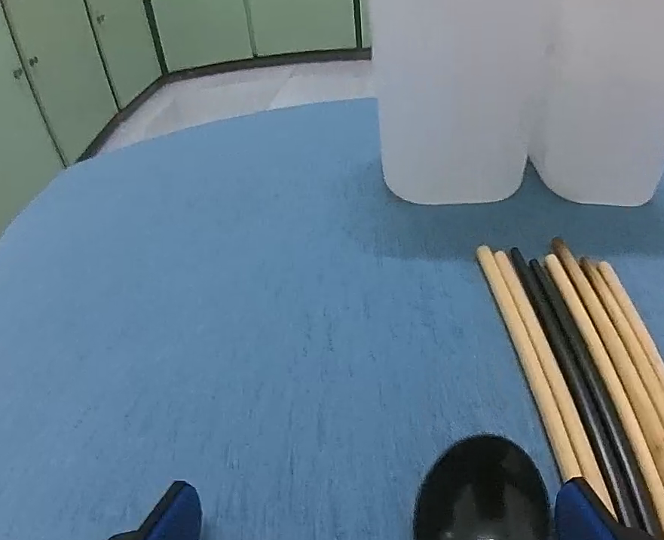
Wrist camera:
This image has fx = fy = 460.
(1) Please estimate how far the surface at (261,496) lies from the surface at (489,241). In centimeters, please.
Solution: 13.2 centimeters.
(2) Depth of the surface at (489,241) from the viewer? In centimeters, please.
Solution: 18.5 centimeters.
(3) The surface at (26,355) or the surface at (247,404): which one is nearer the camera?
Solution: The surface at (247,404).
(4) Check the photo: how much farther is the surface at (548,181) than the surface at (279,382)? In centimeters, please.
Solution: 5.1 centimeters.
